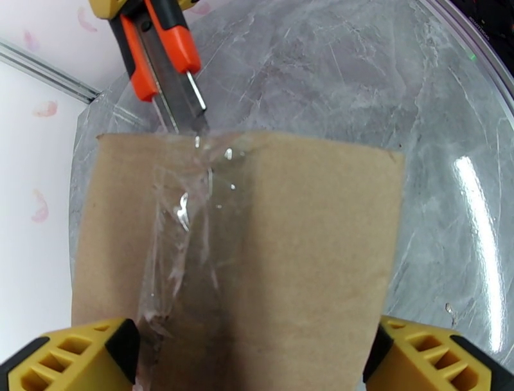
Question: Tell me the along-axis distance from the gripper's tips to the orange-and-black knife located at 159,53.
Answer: 2.1 inches

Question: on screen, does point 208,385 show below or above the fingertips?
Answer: Below

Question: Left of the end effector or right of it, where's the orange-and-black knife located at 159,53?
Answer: Left

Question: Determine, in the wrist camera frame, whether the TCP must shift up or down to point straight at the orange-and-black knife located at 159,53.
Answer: Up

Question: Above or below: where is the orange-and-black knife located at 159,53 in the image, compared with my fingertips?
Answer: Above

